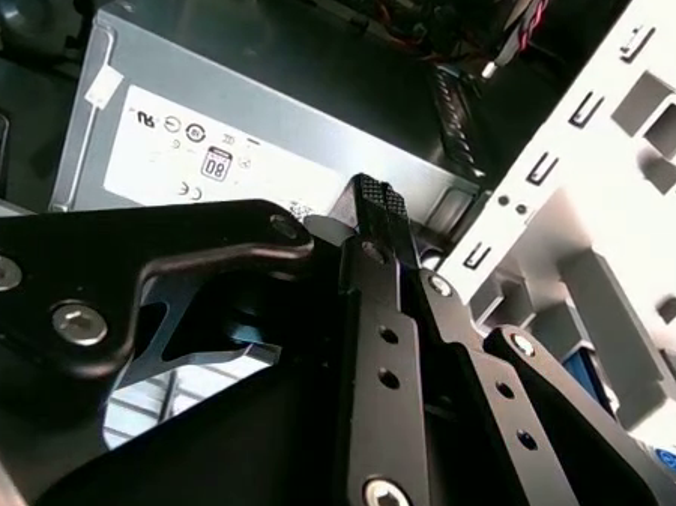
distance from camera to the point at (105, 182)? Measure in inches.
approx. 8.4 in

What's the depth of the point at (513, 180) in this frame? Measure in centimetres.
approx. 19.1 cm

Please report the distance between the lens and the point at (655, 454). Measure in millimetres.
approx. 338 mm

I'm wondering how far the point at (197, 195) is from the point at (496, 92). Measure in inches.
approx. 5.8 in

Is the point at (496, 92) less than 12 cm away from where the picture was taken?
no

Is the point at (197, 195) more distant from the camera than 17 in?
no

